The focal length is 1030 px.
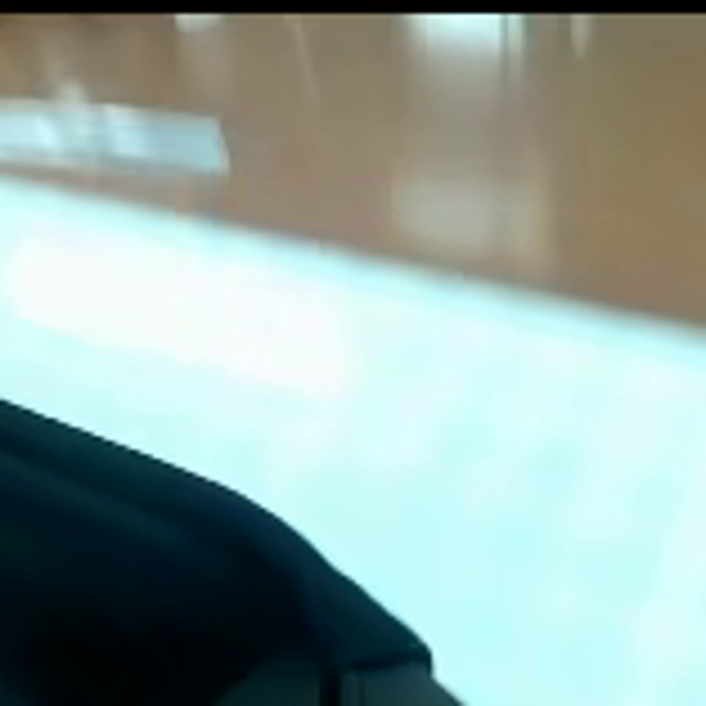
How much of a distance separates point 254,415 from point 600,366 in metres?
0.28

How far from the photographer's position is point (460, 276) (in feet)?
2.99

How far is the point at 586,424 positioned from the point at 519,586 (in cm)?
14.9

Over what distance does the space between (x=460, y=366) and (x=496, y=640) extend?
0.793ft

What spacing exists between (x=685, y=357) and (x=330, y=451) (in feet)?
0.95

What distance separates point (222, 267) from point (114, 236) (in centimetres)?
12.4

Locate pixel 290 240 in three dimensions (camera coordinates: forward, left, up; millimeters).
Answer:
(968, 59, 104)

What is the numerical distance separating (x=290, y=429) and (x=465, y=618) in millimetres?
215

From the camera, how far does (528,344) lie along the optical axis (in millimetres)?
854

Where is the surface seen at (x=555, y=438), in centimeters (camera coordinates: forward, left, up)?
(79.2, -15.5, -6.6)

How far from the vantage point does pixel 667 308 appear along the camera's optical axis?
85.8 cm

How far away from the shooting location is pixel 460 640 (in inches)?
27.43

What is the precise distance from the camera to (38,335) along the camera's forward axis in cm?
92.9

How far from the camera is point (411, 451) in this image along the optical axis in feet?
2.62

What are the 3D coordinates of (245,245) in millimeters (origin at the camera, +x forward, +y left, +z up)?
(972, 101, 100)

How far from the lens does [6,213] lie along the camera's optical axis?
3.431 ft

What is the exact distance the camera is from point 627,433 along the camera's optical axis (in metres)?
0.79

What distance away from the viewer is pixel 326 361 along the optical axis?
0.87 meters
